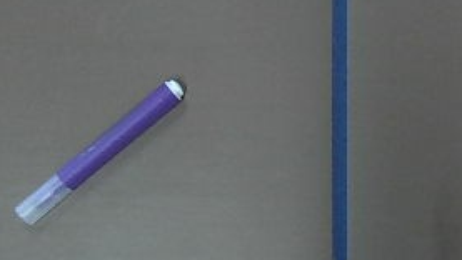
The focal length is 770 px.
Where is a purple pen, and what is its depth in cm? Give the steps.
Location: (167, 95)
Edge pixels: (20, 218), (182, 84)
Apparent size = √((182 - 20)² + (218 - 84)²) = 210 px
Real size ≈ 13.7 cm
Depth = focal length · real size / apparent size = 770 · 13.7 / 210 = 50.2 cm
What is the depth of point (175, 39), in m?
0.51
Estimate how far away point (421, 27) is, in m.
0.52
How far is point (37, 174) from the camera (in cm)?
50.7
